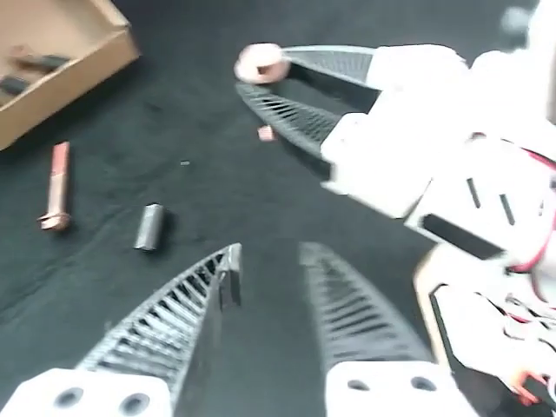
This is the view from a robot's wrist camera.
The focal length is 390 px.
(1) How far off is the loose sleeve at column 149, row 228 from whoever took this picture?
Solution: Along the camera's viewing axis, the loose sleeve at column 149, row 228 is 13.4 inches out.
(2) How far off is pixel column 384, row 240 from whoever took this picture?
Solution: Along the camera's viewing axis, pixel column 384, row 240 is 13.1 inches out.
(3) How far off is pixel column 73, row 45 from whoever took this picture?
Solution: Along the camera's viewing axis, pixel column 73, row 45 is 17.2 inches out.
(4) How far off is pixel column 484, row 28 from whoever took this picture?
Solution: Along the camera's viewing axis, pixel column 484, row 28 is 16.4 inches out.
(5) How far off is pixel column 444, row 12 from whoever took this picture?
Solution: Along the camera's viewing axis, pixel column 444, row 12 is 16.9 inches out.
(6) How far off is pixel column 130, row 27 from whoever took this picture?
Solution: Along the camera's viewing axis, pixel column 130, row 27 is 18.1 inches out.
